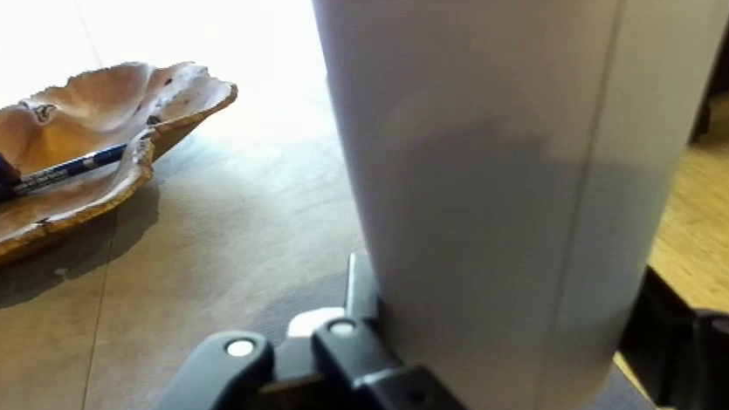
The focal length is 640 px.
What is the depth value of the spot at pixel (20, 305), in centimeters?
The camera is 37.1 cm from the spot at pixel (20, 305).
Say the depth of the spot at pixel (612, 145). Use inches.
3.6 in.
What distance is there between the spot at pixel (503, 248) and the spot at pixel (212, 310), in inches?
10.0 in or so.
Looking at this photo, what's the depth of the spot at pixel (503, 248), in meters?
Roughly 0.105 m from the viewpoint.
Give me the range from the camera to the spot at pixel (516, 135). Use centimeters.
Approximately 8.9 cm.
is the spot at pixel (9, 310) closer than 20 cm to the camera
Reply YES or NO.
NO
